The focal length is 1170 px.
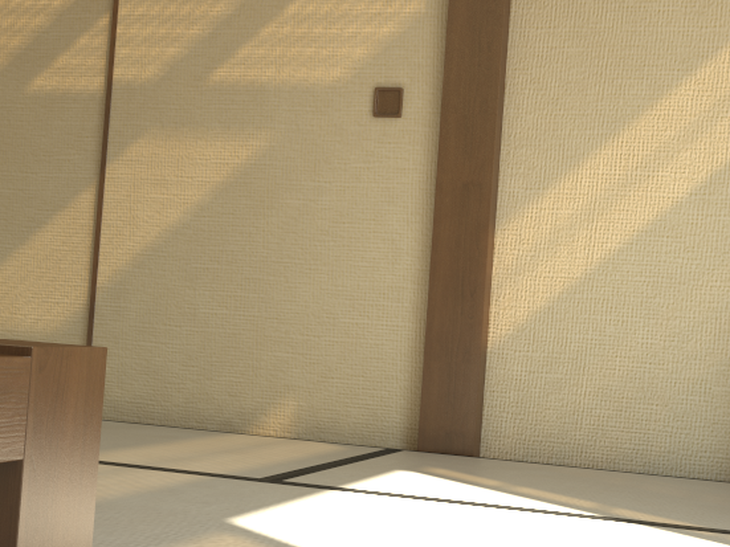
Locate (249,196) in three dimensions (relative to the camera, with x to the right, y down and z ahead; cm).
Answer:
(-40, -27, 412)

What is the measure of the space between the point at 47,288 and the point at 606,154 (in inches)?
82.7

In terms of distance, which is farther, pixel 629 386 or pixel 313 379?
pixel 313 379

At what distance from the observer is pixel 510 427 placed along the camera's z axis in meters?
3.74

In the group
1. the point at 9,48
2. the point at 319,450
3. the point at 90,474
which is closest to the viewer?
the point at 90,474

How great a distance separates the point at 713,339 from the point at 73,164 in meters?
2.38

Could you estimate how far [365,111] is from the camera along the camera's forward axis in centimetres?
399

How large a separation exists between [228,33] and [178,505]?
221 cm

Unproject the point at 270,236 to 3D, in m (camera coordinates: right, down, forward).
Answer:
(-0.32, -0.13, 4.08)

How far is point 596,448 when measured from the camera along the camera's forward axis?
3.63m

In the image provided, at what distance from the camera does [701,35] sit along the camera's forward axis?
3.60 metres

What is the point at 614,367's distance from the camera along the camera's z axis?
3.63 meters

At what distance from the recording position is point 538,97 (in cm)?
378

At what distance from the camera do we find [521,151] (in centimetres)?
378

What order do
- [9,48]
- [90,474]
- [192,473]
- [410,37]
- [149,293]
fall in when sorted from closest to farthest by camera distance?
1. [90,474]
2. [192,473]
3. [410,37]
4. [149,293]
5. [9,48]

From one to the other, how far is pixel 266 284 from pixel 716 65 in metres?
1.65

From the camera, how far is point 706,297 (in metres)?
3.55

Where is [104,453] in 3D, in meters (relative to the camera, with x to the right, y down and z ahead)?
(-0.70, 0.48, 3.20)

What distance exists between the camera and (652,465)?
11.7 ft

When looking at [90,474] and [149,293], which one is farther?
[149,293]

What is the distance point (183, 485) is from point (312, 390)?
131 centimetres

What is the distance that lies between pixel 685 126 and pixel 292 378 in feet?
5.07

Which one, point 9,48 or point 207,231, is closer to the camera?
point 207,231
